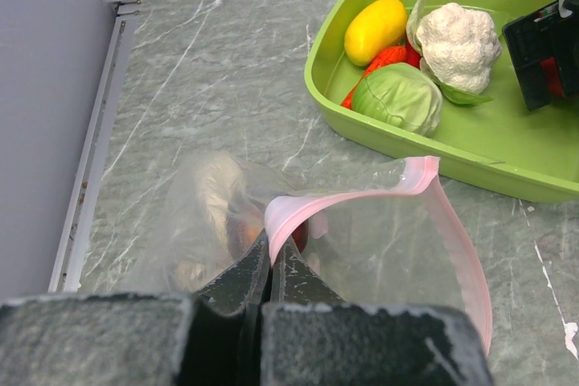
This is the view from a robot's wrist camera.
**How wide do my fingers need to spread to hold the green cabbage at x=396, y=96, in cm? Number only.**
9.1

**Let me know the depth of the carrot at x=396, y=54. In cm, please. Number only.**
44.4

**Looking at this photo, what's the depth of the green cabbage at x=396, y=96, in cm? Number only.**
36.0

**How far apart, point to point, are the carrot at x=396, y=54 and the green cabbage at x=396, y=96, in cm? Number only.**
11.8

